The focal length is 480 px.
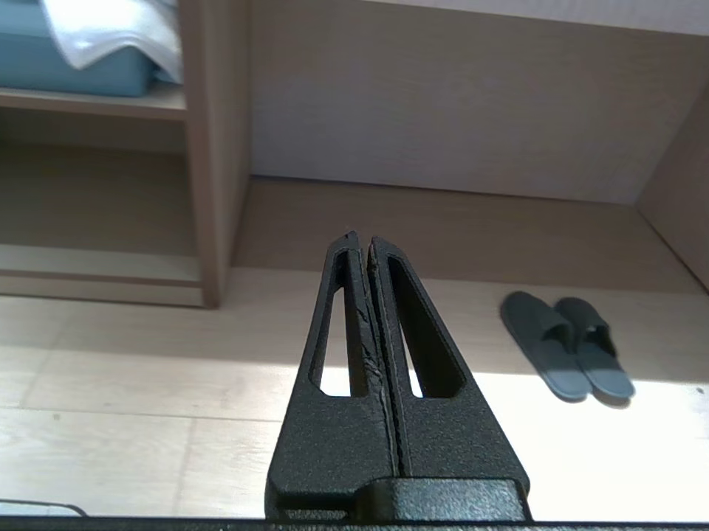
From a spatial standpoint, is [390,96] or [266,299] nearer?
[266,299]

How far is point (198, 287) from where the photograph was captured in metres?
0.932

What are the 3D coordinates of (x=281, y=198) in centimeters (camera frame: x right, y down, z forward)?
(-19.9, -18.3, 128.6)

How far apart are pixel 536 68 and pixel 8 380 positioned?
132.5 cm

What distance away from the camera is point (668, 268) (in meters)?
1.263

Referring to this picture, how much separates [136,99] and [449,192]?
3.025ft

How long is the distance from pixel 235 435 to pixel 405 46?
0.952 m

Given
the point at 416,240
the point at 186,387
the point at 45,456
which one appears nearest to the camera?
the point at 45,456

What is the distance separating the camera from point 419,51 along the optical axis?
1.170 meters

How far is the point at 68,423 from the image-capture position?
29.44 inches

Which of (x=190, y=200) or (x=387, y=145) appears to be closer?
(x=190, y=200)

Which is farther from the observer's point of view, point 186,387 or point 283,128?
point 283,128

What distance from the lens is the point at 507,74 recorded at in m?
1.218

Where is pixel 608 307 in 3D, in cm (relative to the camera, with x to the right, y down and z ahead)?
(58.2, 9.8, 112.6)

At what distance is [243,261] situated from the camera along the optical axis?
1090 millimetres

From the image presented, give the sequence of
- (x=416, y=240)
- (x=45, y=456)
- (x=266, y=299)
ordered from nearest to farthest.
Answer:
(x=45, y=456), (x=266, y=299), (x=416, y=240)

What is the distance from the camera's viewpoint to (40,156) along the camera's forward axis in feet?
3.823

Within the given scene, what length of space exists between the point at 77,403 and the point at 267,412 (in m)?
0.321

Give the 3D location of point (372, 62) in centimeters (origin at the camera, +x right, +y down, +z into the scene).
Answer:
(4.4, -50.2, 118.1)

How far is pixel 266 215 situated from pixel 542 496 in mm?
853

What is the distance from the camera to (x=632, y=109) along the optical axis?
1289 mm

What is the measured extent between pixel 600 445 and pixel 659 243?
733 mm

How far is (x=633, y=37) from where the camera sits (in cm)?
115.4
